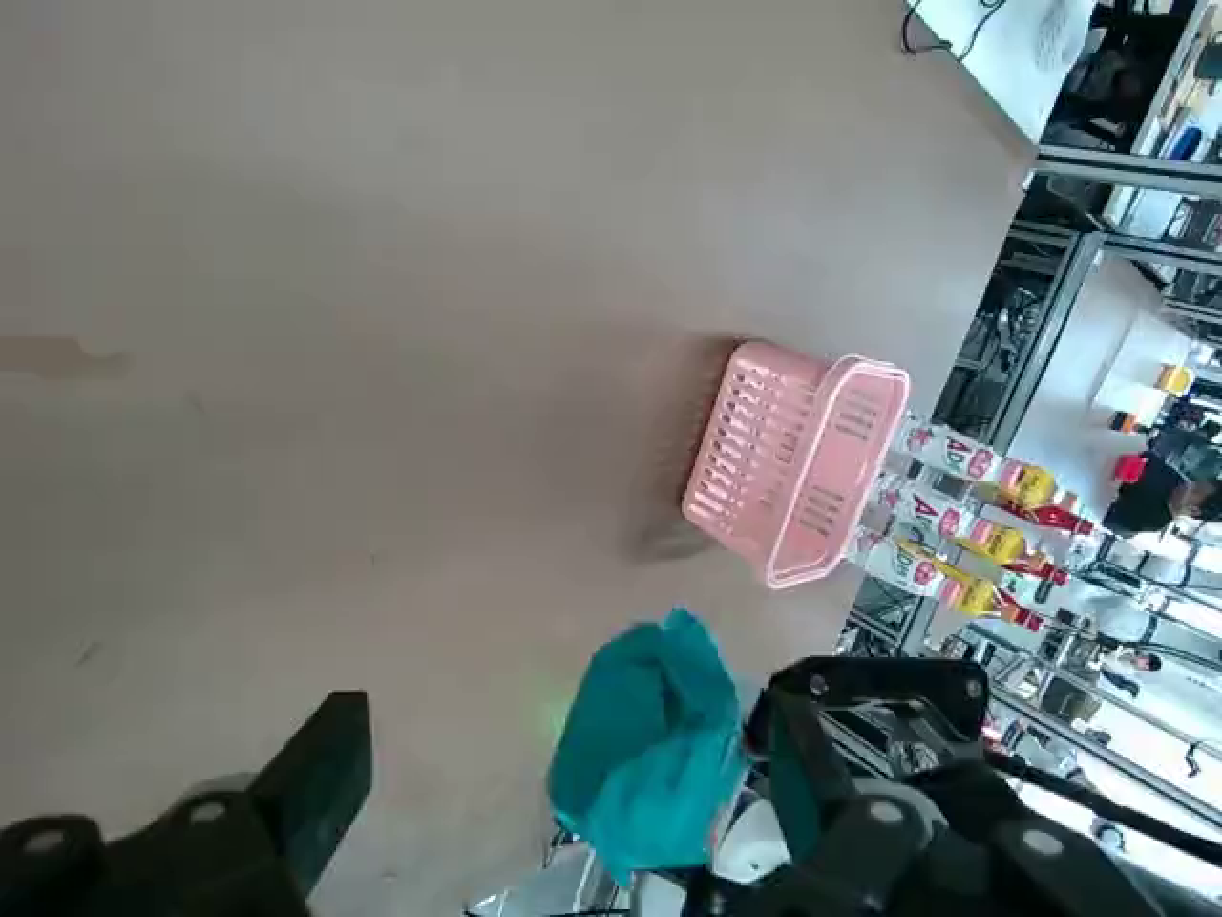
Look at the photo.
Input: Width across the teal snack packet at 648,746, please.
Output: About 5.2 centimetres.
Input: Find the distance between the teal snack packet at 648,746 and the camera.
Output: The depth is 20.0 centimetres.
